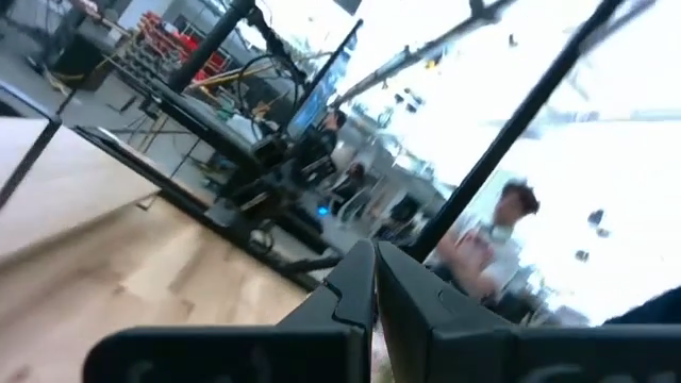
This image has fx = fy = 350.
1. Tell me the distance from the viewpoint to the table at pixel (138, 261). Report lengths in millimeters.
467 mm
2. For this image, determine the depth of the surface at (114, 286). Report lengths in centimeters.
38.6 cm
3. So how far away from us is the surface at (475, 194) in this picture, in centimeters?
77.5 cm
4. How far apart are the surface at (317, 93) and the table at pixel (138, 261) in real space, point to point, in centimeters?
76.3 cm
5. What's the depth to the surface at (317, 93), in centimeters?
108.0 cm
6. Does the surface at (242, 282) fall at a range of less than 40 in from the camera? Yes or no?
yes
